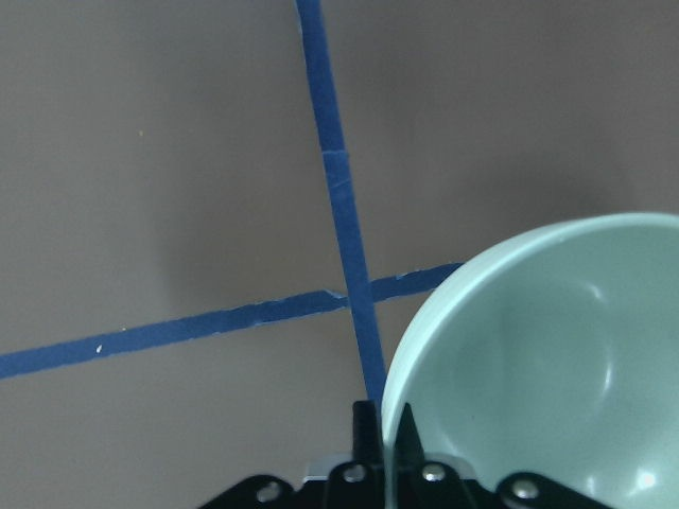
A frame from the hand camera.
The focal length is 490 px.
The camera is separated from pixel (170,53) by 7 inches.
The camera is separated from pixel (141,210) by 8 inches.
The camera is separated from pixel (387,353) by 8 inches.
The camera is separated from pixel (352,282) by 8 inches.
